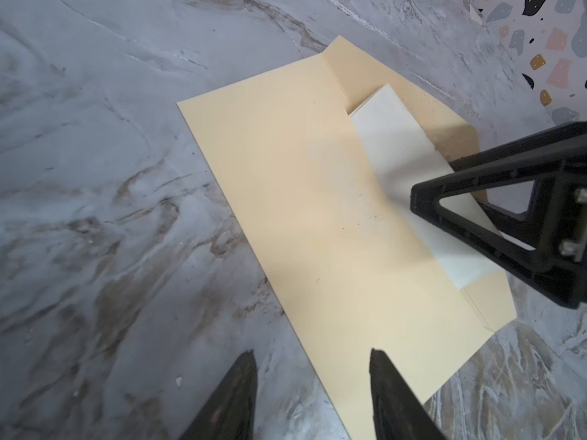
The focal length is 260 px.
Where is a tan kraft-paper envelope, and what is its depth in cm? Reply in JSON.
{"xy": [364, 289], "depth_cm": 16.9}
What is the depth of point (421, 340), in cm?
17.3
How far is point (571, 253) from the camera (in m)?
0.10
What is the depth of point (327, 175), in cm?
18.7
